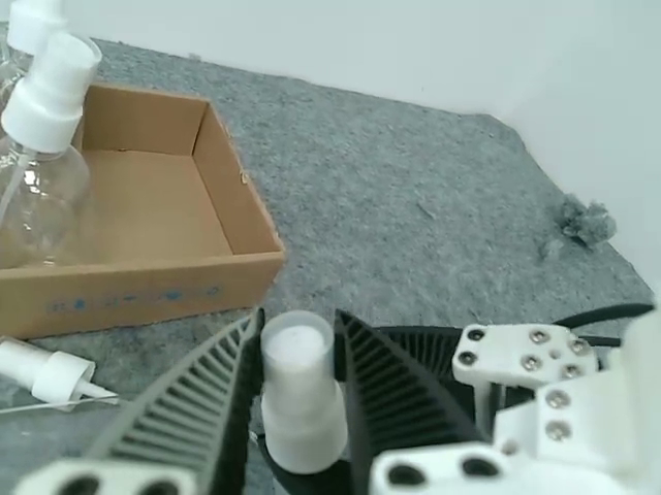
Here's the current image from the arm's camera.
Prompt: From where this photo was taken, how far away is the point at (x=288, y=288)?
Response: 13.4 inches

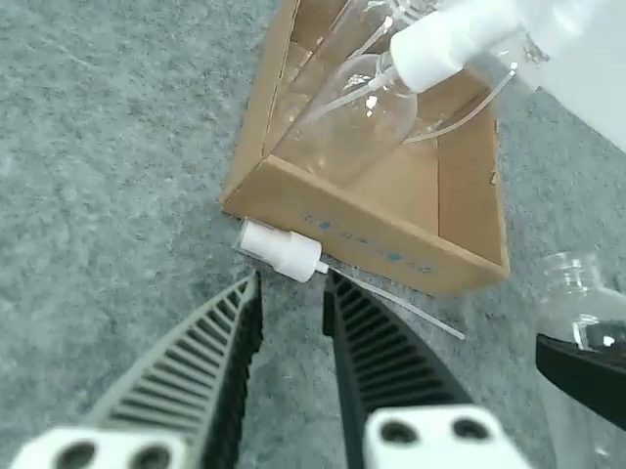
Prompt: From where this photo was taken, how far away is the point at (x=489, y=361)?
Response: 10.9 inches

